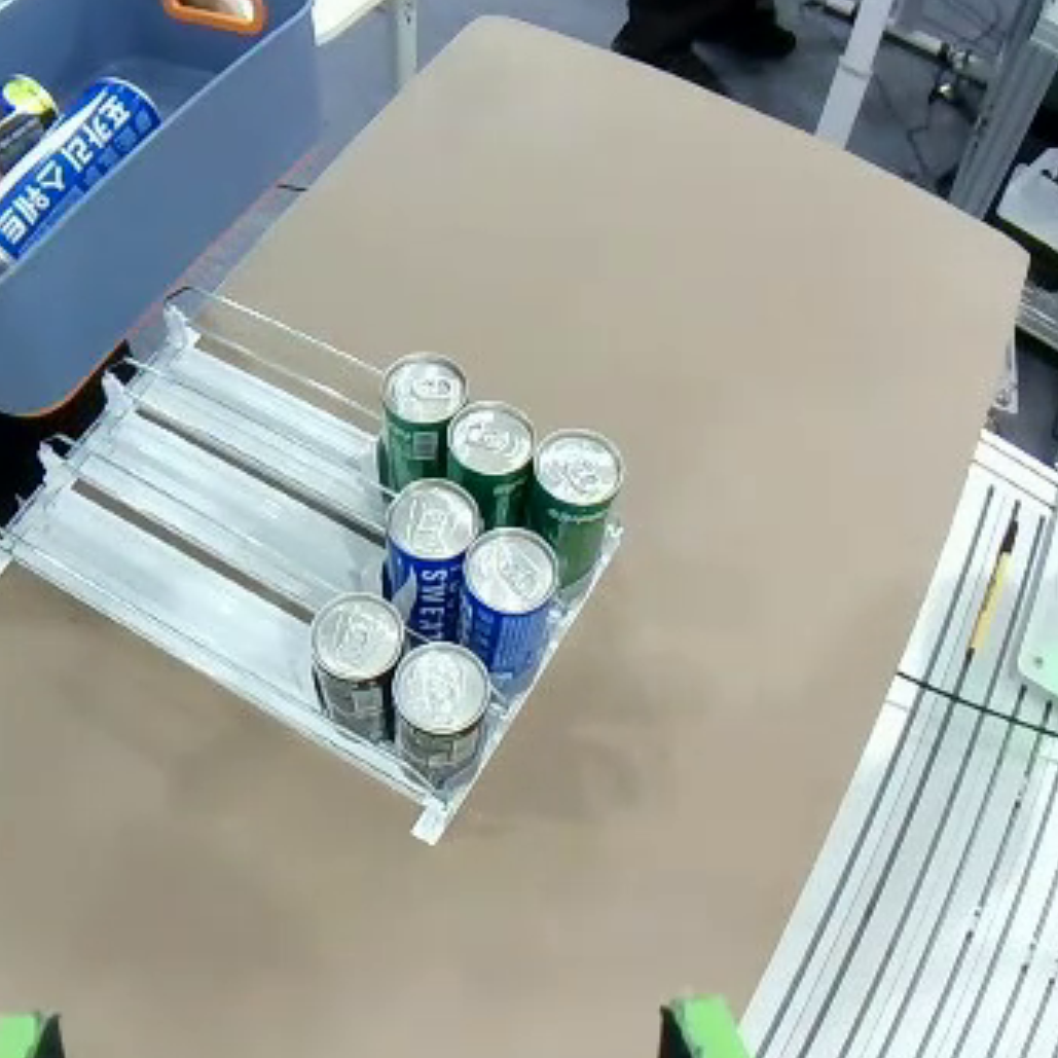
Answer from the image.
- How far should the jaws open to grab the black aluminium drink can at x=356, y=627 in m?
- 0.042 metres
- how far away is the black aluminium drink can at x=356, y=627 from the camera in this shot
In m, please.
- 0.602 metres
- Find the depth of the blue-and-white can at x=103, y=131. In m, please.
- 0.561 metres
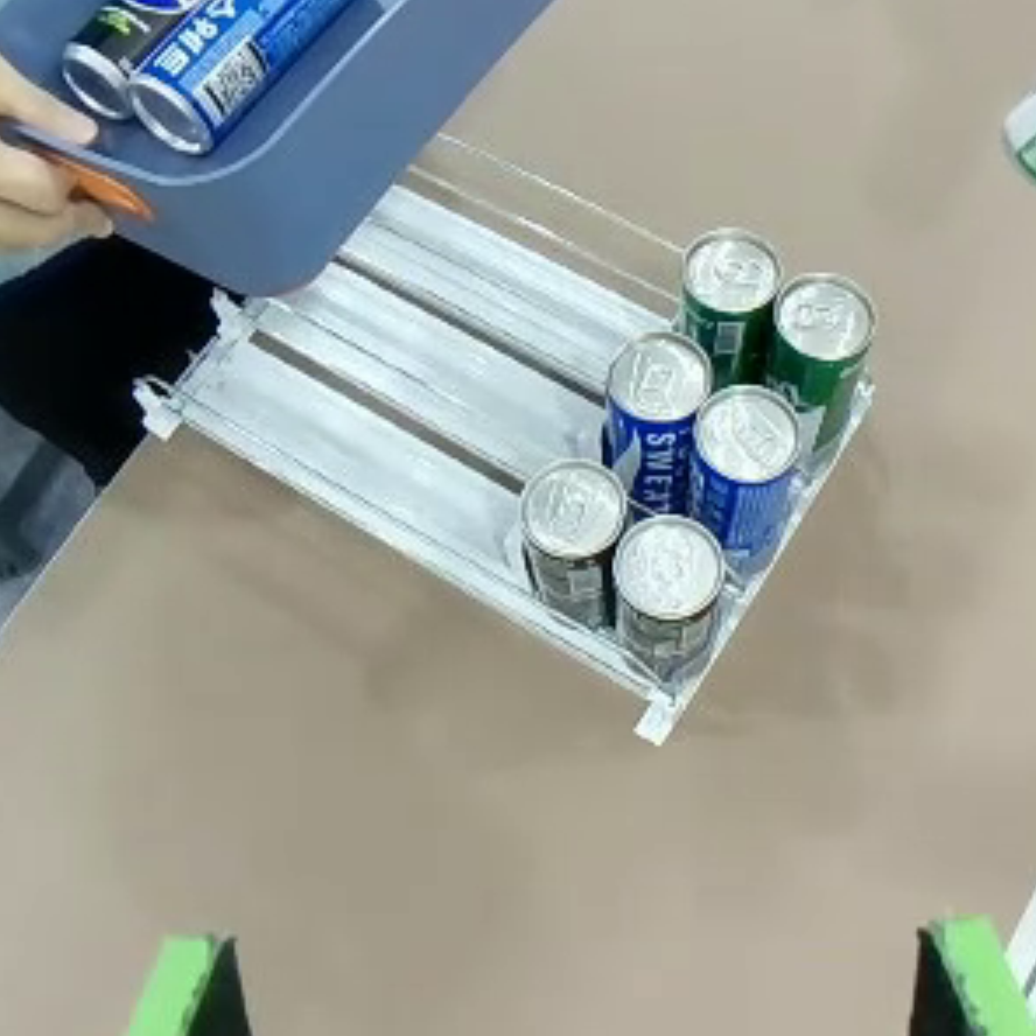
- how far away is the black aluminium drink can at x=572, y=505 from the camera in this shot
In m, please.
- 0.601 metres
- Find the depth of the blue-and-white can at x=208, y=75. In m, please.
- 0.529 metres
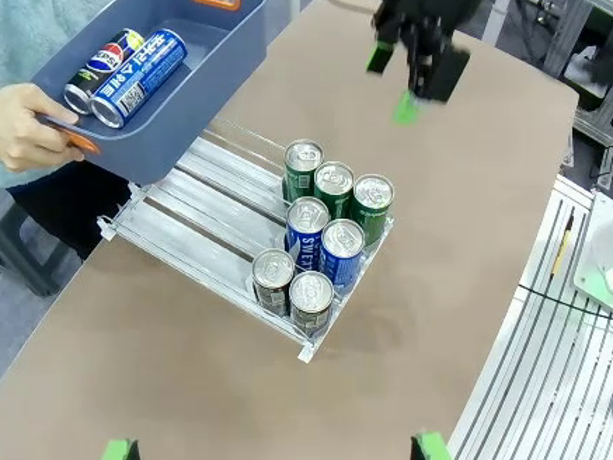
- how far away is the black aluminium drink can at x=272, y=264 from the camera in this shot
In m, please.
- 0.601 metres
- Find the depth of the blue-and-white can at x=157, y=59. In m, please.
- 0.568 metres
